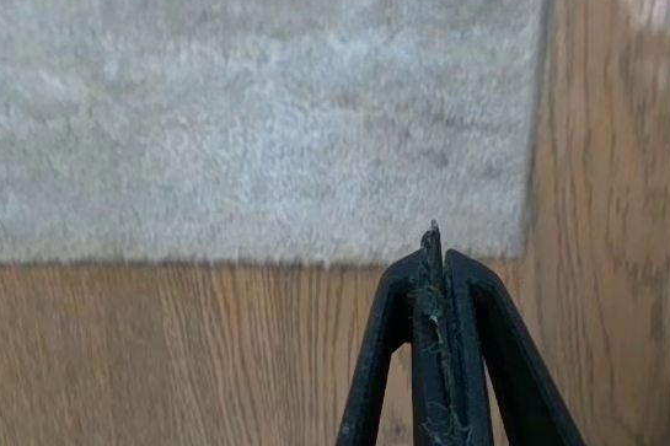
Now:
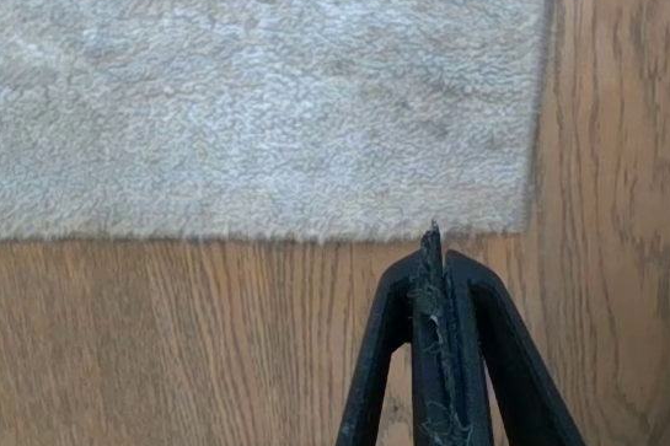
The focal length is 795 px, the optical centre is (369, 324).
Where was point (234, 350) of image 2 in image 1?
[242, 372]
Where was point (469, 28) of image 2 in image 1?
[467, 64]
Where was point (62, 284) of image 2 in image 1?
[77, 307]
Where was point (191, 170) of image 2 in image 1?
[203, 196]
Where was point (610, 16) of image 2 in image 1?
[600, 53]
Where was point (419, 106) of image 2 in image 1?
[421, 136]
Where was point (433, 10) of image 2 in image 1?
[434, 46]
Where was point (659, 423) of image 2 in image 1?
[655, 445]
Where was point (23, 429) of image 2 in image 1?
out of view
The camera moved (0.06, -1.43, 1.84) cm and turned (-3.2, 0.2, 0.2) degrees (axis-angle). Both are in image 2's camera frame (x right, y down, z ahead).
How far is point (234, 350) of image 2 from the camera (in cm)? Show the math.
In image 1: (242, 372)
Lens distortion: small
Without the rotation = (242, 372) rotated by (3.2, -0.2, -0.2) degrees = (239, 328)
Shift in y = 328 - 350 = -22 px
Pixels from centre = 328 - 324 = 4 px
Depth = (focal length × move down - pixels from centre × move ahead) / shift = (795 × (-1.43) - 4 × 1.84) / (-22) = (-1136.85 - 7.36) / (-22) = -1144.21 / (-22) = 52.0 cm
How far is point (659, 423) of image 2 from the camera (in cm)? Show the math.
In image 1: (655, 445)
Lens distortion: small
Without the rotation = (655, 445) rotated by (3.2, -0.2, -0.2) degrees = (650, 399)
Shift in y = 399 - 423 = -24 px
Pixels from centre = 399 - 324 = 75 px
Depth = (focal length × move down - pixels from centre × move ahead) / shift = (795 × (-1.43) - 75 × 1.84) / (-24) = (-1136.85 - 138) / (-24) = -1274.85 / (-24) = 53.1 cm
